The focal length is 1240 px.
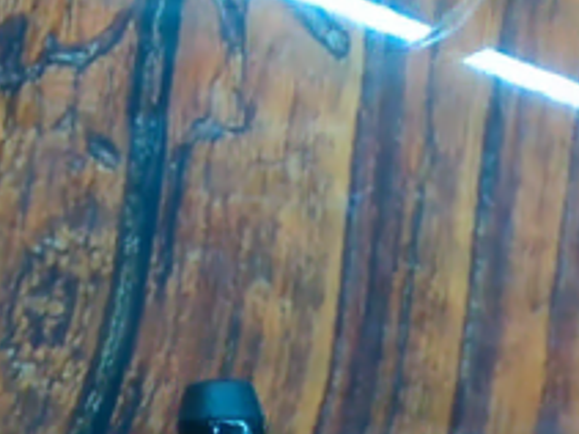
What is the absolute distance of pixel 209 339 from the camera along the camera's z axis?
1.030ft

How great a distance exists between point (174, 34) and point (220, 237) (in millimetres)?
56

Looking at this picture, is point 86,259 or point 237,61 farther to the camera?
point 237,61

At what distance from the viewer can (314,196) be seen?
330 mm

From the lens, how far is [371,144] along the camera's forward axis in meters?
0.337

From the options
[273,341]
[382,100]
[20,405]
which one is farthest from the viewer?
[382,100]

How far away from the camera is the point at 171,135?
32.3cm

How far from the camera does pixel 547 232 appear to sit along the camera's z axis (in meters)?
0.345

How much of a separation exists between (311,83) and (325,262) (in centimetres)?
4.9

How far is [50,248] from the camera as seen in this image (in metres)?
0.308

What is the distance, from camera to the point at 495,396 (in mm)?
330

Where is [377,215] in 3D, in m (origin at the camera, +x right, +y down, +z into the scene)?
(0.024, 0.000, 0.333)

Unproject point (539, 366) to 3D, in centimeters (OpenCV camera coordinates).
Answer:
(6.7, 4.0, 33.5)

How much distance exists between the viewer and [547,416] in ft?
1.091

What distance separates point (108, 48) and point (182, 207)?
0.046 meters

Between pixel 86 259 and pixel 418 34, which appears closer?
pixel 86 259

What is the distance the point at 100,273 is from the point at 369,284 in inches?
2.80

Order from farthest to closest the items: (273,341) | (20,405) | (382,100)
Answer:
1. (382,100)
2. (273,341)
3. (20,405)

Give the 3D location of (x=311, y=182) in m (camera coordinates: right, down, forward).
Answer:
(0.006, -0.009, 0.330)

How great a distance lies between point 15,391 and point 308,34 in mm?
124

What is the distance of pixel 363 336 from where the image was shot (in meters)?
0.325

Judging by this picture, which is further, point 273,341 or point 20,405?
point 273,341
